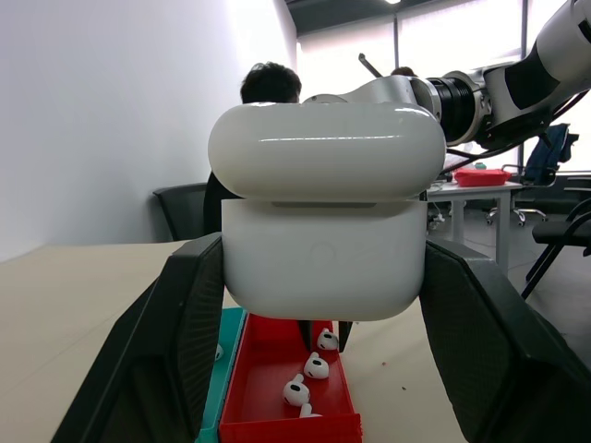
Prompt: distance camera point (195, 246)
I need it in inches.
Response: It's about 3.4 in away.

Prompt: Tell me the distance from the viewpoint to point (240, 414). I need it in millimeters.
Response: Roughly 264 mm.

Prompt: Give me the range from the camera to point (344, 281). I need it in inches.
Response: Roughly 3.4 in.

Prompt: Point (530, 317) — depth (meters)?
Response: 0.061 m.

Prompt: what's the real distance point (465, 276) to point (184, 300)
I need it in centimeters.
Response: Straight line: 5.5 cm.

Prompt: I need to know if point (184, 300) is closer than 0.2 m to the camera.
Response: Yes.

